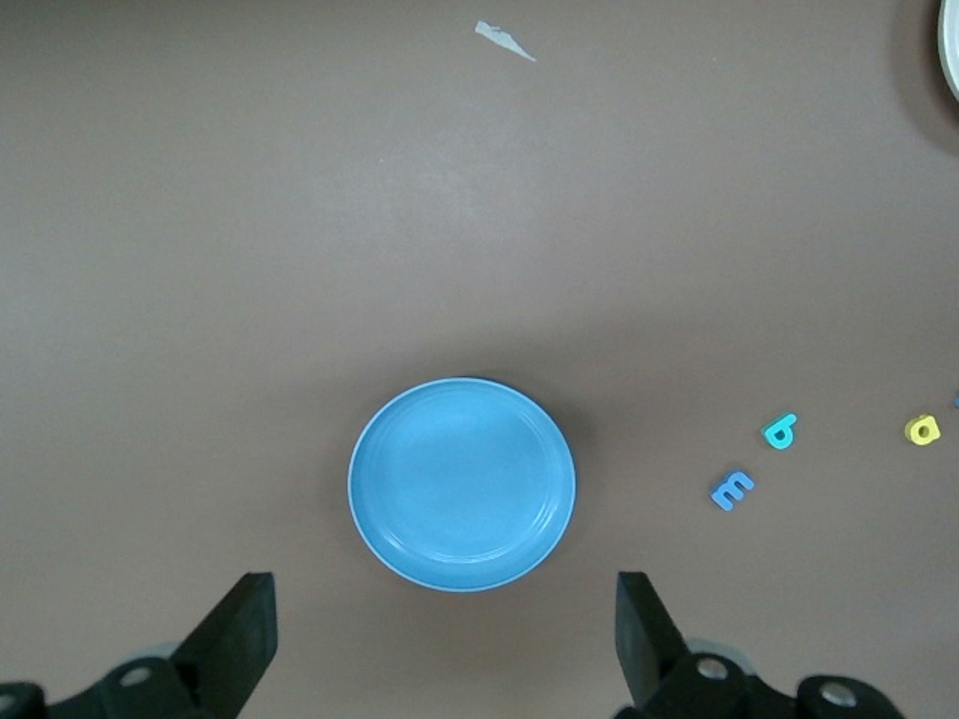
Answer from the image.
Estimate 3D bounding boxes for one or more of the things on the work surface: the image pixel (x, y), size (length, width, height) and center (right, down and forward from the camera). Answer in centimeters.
- blue plate: [457, 484], [19.3, 19.0, 2.0], [-1.5, 11.2, 51.8] cm

